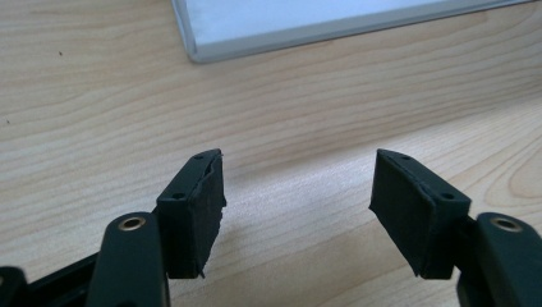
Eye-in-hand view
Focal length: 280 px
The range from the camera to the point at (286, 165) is 13.6 cm.
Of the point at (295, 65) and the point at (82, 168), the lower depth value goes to the point at (82, 168).
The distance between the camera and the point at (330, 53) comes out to 18.3 cm.
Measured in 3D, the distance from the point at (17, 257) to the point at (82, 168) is 4.2 cm.
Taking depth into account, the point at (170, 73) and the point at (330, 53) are 10.3 cm apart.
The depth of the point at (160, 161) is 13.5 cm.
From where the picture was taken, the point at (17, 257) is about 10.9 cm away.
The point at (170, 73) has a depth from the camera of 16.8 cm.
